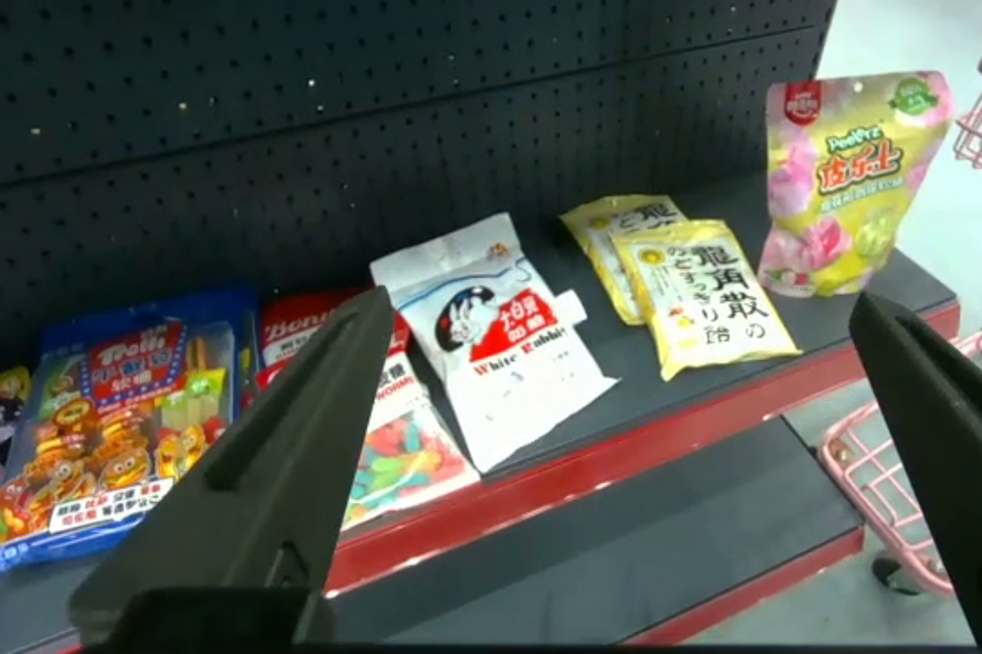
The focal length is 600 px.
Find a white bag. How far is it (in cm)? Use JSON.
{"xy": [506, 353], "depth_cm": 48.6}
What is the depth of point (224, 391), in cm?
46.5
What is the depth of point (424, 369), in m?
0.50
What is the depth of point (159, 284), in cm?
52.8
